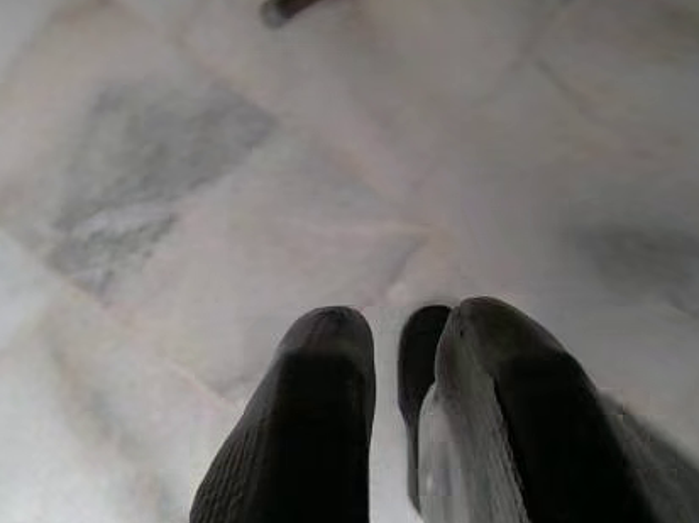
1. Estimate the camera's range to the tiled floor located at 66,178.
676 mm
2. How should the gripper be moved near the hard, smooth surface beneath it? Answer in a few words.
Slowly, without scraping or hitting it.
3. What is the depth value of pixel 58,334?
668 mm
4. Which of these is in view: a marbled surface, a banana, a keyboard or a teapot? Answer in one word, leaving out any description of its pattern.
Surface
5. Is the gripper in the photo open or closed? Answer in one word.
Open
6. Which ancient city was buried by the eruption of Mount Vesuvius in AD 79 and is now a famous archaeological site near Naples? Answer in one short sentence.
The city was Pompeii.
